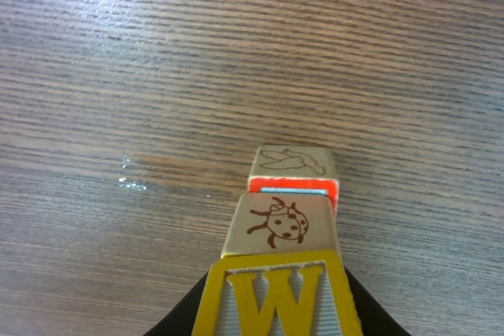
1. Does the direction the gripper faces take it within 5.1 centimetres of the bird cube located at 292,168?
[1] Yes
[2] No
1
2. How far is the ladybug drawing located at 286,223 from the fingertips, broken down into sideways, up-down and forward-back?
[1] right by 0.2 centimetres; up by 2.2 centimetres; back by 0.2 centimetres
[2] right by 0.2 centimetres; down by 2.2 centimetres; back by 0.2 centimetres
1
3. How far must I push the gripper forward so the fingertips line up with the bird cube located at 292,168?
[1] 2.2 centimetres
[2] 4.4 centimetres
1
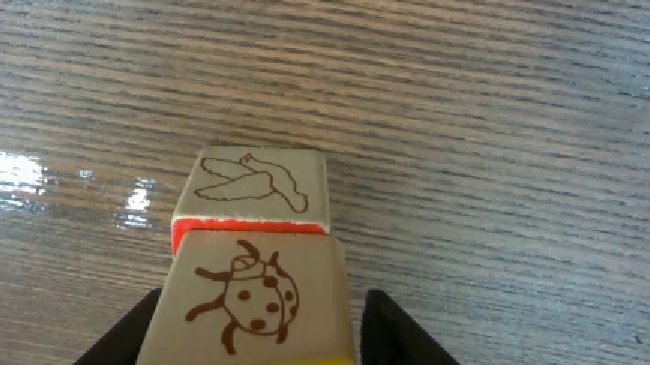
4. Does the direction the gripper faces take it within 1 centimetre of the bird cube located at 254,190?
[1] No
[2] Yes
1
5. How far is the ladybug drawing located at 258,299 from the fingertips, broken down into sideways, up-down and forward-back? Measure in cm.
Left by 0.1 centimetres; up by 1.6 centimetres; back by 1.3 centimetres
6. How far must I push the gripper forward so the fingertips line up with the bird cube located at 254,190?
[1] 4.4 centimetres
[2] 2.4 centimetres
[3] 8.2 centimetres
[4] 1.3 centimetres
4
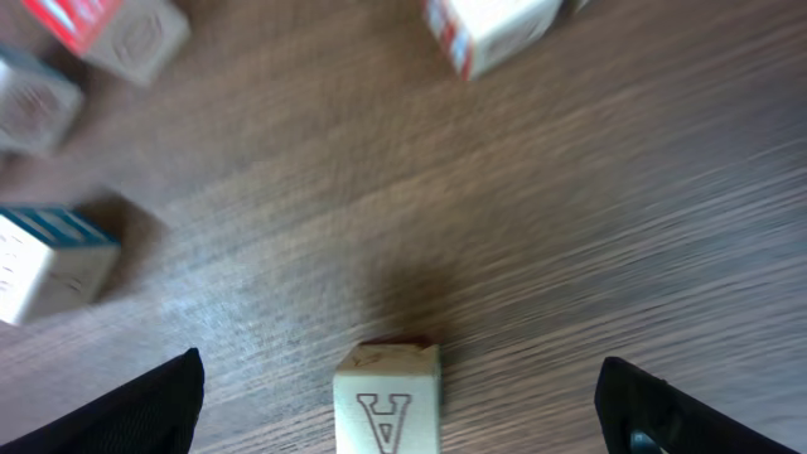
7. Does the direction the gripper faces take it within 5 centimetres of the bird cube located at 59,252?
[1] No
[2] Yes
1
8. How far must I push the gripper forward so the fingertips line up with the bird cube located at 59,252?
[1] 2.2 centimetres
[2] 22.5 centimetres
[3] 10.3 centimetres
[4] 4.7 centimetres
4
